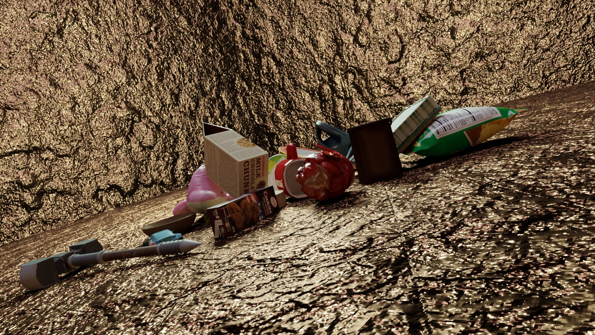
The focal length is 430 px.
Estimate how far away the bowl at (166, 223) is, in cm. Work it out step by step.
Opposite edges: (141, 229), (196, 216)
Physical size ≈ 12.0 cm
Size in pixels = √((196 - 141)² + (229 - 216)²) = 57 px
Distance from the camera = focal length × physical size / size in pixels = 430 × 12.0 / 57 = 90.5 cm
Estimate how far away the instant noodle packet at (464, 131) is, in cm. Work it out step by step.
Opposite edges: (404, 150), (526, 109)
Physical size ≈ 28.6 cm
Size in pixels = √((526 - 404)² + (150 - 109)²) = 129 px
Distance from the camera = focal length × physical size / size in pixels = 430 × 28.6 / 129 = 95.3 cm
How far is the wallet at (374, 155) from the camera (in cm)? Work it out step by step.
Opposite edges: (369, 122), (383, 180)
Physical size ≈ 11.7 cm
Size in pixels = √((383 - 369)² + (180 - 122)²) = 60 px
Distance from the camera = focal length × physical size / size in pixels = 430 × 11.7 / 60 = 83.8 cm
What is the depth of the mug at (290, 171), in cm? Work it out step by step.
Opposite edges: (290, 143), (293, 197)
Physical size ≈ 11.8 cm
Size in pixels = √((293 - 290)² + (197 - 143)²) = 54 px
Distance from the camera = focal length × physical size / size in pixels = 430 × 11.8 / 54 = 94.0 cm
